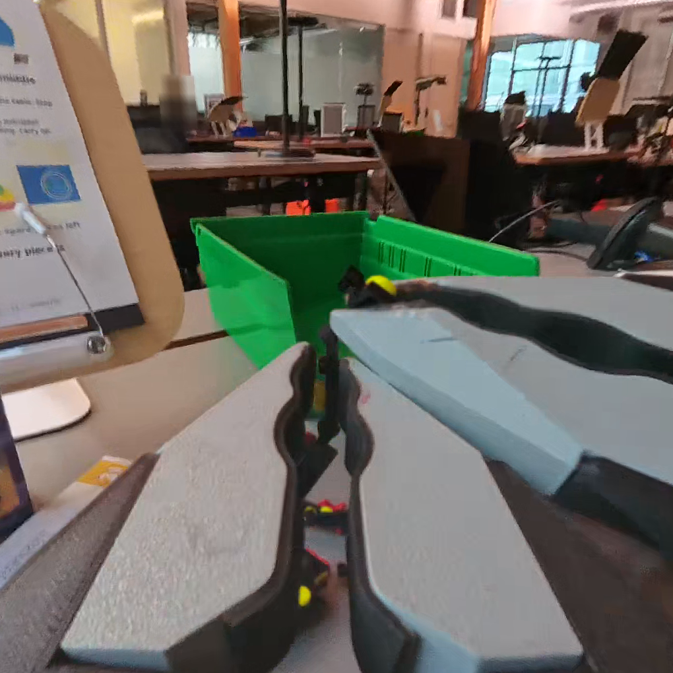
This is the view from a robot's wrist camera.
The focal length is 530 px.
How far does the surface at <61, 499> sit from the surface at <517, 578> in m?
0.283m
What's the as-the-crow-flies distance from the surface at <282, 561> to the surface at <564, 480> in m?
0.055m
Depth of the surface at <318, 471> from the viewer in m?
0.234m
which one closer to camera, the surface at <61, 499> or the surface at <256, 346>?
the surface at <61, 499>
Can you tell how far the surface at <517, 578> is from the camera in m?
0.070m
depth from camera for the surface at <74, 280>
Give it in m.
0.332m
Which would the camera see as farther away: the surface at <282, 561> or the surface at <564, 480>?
the surface at <564, 480>
